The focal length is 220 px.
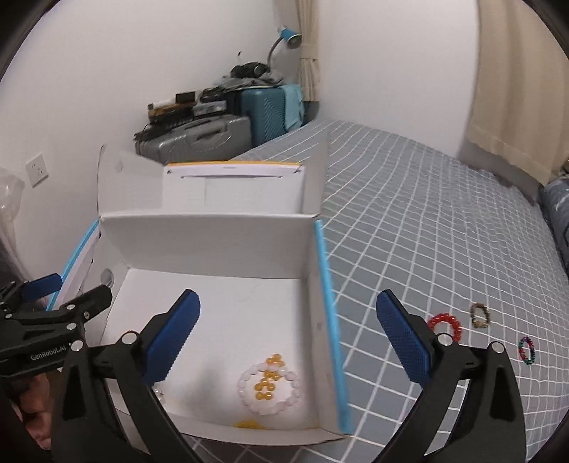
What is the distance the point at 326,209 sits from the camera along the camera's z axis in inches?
20.36

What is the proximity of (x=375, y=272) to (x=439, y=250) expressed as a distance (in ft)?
0.650

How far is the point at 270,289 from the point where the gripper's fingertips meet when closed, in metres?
0.196

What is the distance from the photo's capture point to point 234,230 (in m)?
0.267

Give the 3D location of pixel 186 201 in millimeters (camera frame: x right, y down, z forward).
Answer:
(-240, -73, 466)

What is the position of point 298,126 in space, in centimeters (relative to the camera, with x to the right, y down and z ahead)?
(4.2, -57.1, 108.7)

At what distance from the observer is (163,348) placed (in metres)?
0.067

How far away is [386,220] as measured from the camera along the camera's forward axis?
0.498m

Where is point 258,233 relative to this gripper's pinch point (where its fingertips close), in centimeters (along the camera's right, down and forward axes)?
(-4.0, -3.5, 14.2)

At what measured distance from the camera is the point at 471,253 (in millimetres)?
409

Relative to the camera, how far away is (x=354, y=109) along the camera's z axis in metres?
1.026

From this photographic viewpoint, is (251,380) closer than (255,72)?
Yes

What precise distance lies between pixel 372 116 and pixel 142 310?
1.236 meters

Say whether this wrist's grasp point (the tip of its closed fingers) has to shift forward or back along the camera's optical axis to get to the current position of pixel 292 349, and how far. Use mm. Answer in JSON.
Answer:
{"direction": "forward", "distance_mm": 119}

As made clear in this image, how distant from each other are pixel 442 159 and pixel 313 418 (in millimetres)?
1099

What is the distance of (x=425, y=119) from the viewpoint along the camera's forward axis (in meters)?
0.841

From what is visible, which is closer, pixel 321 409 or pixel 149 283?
pixel 321 409

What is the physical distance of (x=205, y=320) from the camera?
0.270 m

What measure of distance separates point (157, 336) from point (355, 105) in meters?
1.260

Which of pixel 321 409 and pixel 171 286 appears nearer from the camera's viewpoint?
pixel 321 409

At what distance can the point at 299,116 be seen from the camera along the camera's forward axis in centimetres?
105.0

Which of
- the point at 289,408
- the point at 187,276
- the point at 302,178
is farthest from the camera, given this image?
the point at 302,178

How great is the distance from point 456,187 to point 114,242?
1.065 m

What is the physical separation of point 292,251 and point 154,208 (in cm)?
34.9

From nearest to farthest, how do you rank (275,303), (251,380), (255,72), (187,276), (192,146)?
(251,380) → (275,303) → (187,276) → (192,146) → (255,72)

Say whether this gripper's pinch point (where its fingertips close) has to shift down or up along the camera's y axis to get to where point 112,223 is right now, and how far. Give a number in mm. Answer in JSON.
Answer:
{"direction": "up", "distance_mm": 50}

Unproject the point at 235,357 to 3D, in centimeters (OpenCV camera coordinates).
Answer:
(-6.8, 15.5, 23.4)
